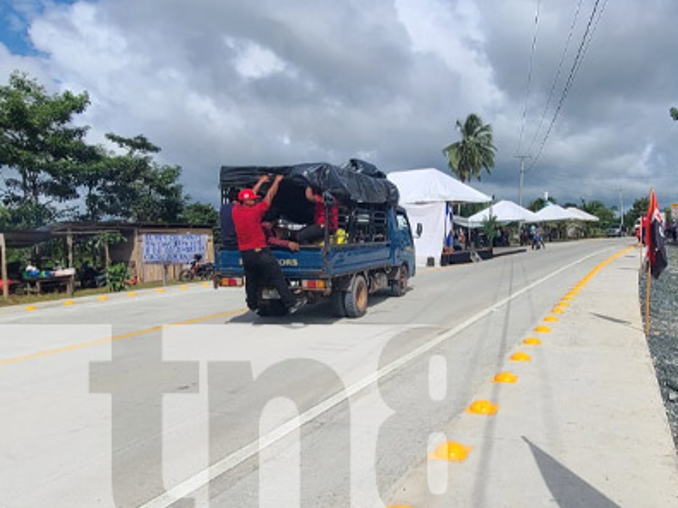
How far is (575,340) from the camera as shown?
7.67 meters

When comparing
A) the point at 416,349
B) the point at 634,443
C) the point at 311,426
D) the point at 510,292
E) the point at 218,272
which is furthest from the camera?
the point at 510,292

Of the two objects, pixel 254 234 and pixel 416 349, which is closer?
pixel 416 349

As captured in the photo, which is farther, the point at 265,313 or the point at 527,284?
the point at 527,284

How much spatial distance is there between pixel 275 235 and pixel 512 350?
503cm

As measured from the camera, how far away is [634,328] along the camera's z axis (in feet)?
27.6

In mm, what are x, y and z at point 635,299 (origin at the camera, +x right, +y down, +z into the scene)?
(6618, 1026, 11616)

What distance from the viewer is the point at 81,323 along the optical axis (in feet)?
37.0

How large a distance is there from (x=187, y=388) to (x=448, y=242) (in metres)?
23.3

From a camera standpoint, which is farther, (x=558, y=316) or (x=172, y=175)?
(x=172, y=175)

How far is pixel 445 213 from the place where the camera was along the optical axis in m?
27.7

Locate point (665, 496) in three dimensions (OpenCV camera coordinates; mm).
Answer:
(2011, 1506, 3200)

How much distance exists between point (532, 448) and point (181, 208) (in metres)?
31.1

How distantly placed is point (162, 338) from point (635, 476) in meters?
7.30

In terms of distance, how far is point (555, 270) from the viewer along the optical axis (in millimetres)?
21004

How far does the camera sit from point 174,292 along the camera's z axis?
16954 mm

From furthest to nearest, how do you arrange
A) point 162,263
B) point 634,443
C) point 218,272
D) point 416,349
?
point 162,263 → point 218,272 → point 416,349 → point 634,443

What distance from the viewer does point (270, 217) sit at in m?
11.7

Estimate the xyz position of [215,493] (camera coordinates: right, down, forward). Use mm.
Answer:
(-765, 1539, 3787)

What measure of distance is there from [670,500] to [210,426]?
143 inches

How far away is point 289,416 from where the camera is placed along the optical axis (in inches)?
204

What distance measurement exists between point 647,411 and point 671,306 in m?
7.89

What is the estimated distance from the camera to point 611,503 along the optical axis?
3.19 m
